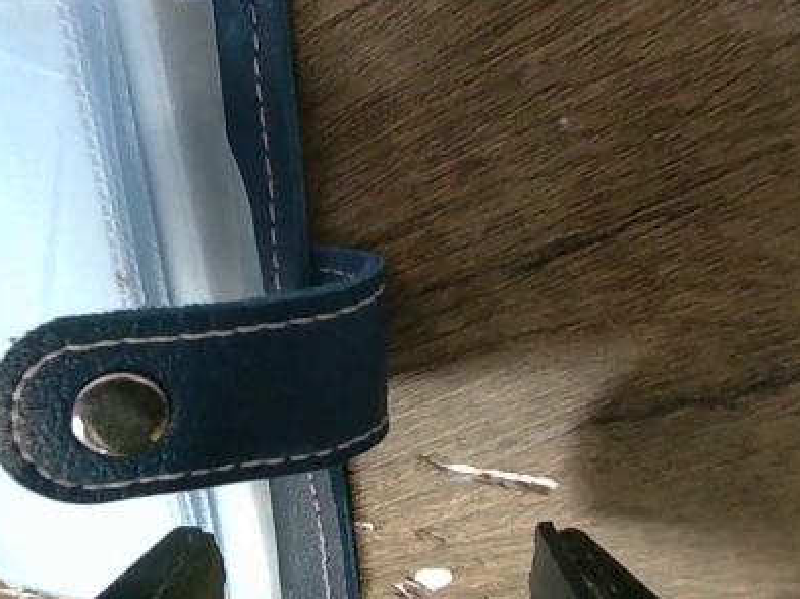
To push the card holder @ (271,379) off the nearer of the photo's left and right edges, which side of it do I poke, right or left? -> right
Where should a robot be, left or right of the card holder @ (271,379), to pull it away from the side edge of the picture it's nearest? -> right
